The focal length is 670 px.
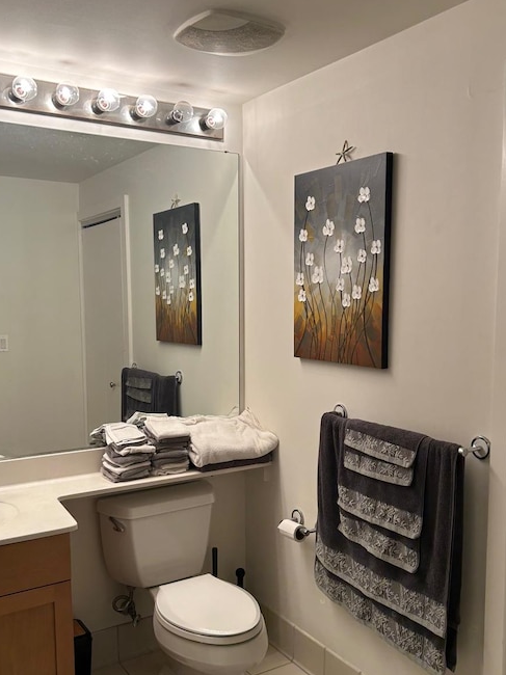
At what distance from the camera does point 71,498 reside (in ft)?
7.51

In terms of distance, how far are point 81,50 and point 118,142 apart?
0.43m

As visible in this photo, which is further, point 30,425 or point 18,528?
point 30,425

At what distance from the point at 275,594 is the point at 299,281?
134 cm

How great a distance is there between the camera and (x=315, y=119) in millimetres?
2415

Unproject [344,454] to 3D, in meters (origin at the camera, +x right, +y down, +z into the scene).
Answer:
(0.31, 0.39, 2.21)

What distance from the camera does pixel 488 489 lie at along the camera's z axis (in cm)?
180

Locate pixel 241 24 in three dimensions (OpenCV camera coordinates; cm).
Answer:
(-3, -90, 195)

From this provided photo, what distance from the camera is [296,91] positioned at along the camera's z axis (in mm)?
2502

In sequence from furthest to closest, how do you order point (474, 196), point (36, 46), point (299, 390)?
point (299, 390) > point (36, 46) > point (474, 196)

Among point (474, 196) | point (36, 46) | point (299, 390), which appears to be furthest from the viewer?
point (299, 390)

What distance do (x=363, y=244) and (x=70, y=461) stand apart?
53.0 inches

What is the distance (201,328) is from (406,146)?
1.17 m

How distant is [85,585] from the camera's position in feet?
8.45

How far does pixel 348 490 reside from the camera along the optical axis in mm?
2183

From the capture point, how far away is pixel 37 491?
2.34 m

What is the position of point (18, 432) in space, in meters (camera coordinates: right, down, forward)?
(-0.86, 0.35, 2.43)

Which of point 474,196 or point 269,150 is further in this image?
point 269,150

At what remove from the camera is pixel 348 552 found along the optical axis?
7.31ft

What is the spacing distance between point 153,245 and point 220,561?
1.41 metres

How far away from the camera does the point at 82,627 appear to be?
2414mm

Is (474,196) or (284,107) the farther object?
(284,107)

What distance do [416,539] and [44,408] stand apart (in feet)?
4.62
